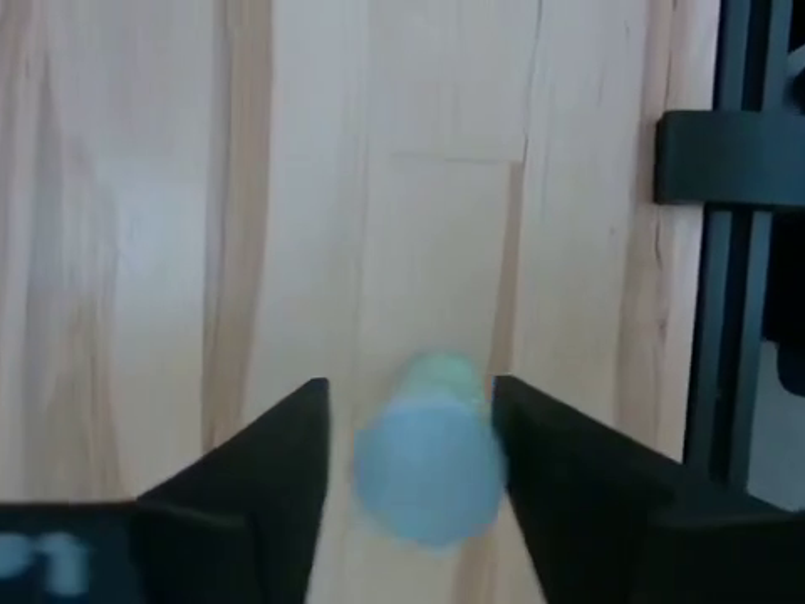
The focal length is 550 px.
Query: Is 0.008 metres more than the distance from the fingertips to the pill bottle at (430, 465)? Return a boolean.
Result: False
